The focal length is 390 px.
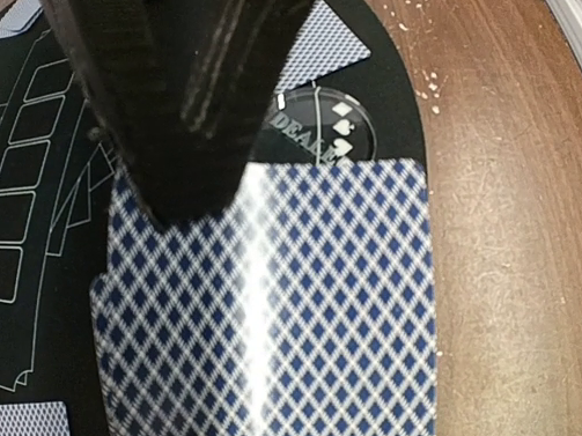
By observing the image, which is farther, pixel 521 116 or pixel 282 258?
pixel 521 116

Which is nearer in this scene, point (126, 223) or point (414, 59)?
point (126, 223)

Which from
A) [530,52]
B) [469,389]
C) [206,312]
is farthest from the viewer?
[530,52]

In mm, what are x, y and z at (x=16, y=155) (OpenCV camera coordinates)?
(-183, -44, 215)

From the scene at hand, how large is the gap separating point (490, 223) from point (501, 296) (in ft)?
0.110

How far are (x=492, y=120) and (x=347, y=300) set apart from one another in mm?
162

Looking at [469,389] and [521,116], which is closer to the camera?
[469,389]

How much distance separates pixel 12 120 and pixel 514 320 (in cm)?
33.1

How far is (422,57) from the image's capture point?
197mm

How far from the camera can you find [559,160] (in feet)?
0.547

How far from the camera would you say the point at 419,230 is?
6.8 centimetres

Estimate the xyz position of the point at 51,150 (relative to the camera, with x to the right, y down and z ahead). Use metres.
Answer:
(-0.149, -0.043, 0.210)

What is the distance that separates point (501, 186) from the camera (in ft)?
0.547

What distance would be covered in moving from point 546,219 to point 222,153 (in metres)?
0.163

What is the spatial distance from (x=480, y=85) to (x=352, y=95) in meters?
0.072

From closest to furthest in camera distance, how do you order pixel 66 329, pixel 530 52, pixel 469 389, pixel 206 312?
pixel 206 312 → pixel 469 389 → pixel 66 329 → pixel 530 52

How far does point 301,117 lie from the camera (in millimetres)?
183

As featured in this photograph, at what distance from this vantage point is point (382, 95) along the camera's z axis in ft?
0.617

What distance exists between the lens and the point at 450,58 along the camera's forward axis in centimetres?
19.5

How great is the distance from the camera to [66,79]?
0.231 meters

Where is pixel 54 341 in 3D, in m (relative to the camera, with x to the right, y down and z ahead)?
(-0.122, 0.063, 0.168)

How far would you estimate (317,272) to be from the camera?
64mm

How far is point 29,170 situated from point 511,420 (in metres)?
0.295
